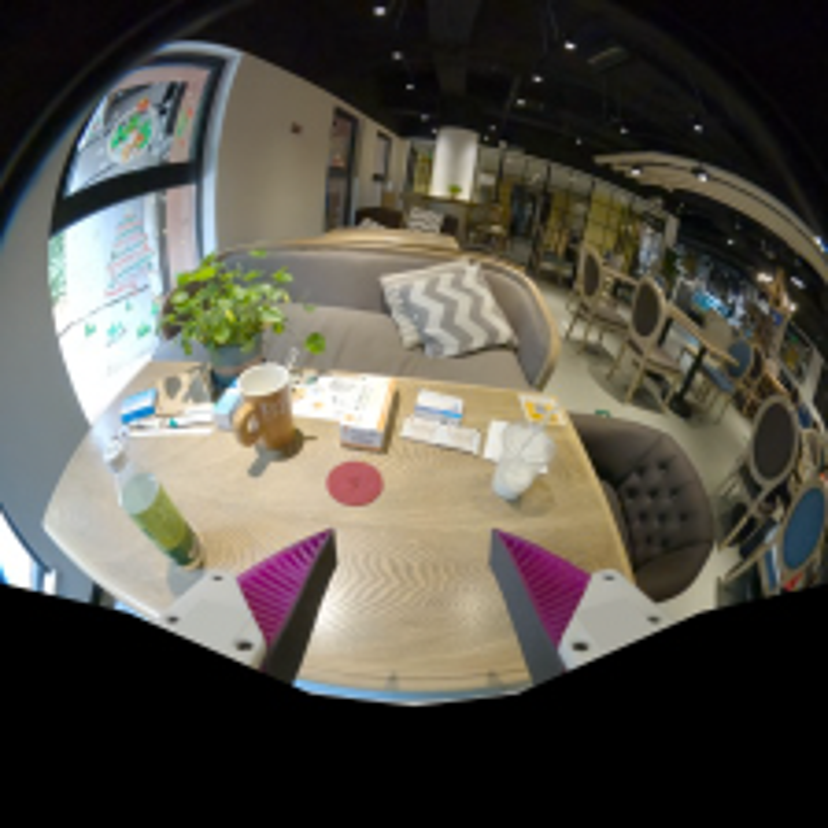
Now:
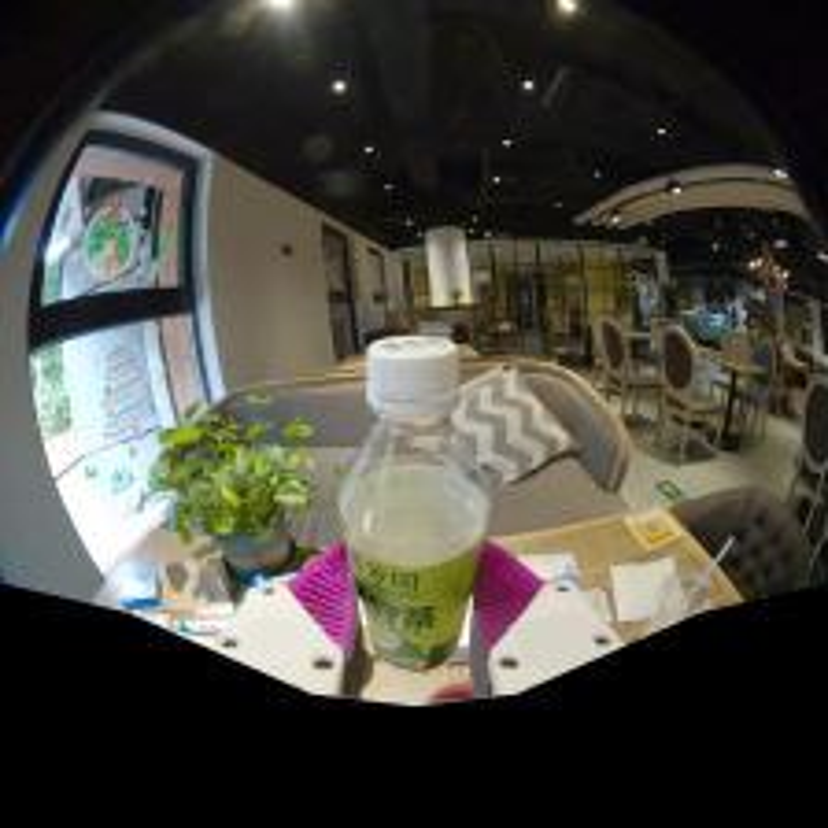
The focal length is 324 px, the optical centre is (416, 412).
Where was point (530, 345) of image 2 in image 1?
[519, 252]
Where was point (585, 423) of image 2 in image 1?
[528, 325]
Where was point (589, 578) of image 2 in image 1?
[470, 421]
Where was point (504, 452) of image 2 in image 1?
[450, 330]
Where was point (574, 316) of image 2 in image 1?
[572, 241]
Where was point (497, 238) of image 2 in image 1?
[510, 149]
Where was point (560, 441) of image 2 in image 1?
[501, 333]
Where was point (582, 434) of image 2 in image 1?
[523, 333]
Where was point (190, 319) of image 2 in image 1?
[194, 189]
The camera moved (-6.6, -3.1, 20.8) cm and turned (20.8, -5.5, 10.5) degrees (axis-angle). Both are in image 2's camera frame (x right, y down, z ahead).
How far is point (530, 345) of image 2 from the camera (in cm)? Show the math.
Same point in image 1: (519, 252)
Lens distortion: too large to triangulate
Estimated depth ≈ 586.7 cm
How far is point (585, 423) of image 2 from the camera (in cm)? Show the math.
Same point in image 1: (528, 325)
Lens distortion: too large to triangulate
Estimated depth ≈ 109.0 cm
